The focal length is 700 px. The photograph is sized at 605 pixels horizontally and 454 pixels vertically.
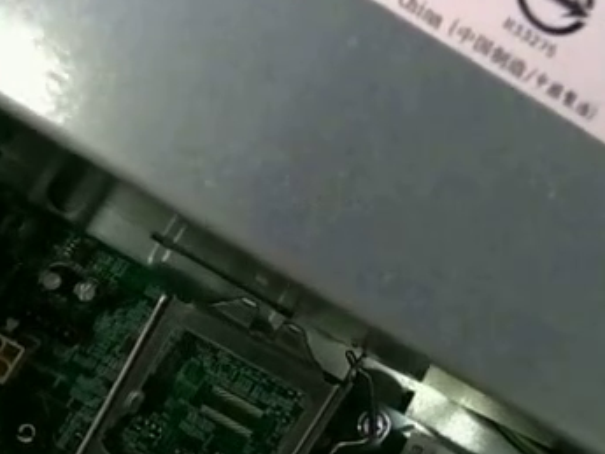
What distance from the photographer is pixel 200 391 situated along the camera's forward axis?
0.182 m

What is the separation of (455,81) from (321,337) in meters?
0.149

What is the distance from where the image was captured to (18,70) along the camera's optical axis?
0.044 metres

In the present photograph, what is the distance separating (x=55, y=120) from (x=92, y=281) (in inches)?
5.60

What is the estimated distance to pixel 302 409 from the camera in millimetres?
185

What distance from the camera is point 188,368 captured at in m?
0.182

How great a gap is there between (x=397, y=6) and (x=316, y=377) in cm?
15.0

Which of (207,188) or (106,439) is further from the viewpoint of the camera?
(106,439)

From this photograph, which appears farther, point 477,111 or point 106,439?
point 106,439

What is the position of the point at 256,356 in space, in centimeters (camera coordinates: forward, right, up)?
(18.4, -1.2, -3.4)

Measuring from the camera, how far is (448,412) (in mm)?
198

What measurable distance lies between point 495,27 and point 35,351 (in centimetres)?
15.8

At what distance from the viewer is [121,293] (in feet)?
0.594

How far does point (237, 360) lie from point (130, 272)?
36 mm

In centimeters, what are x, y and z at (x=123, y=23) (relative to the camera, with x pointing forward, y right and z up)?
(4.4, -1.1, 1.3)

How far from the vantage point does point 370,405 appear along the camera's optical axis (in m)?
0.187

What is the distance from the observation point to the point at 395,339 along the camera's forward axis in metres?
0.045

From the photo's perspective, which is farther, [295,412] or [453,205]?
[295,412]

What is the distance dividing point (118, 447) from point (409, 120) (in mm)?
155

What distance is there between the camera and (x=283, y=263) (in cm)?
4.5

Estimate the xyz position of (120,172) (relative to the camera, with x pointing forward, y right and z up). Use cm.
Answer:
(4.4, -1.1, 0.3)
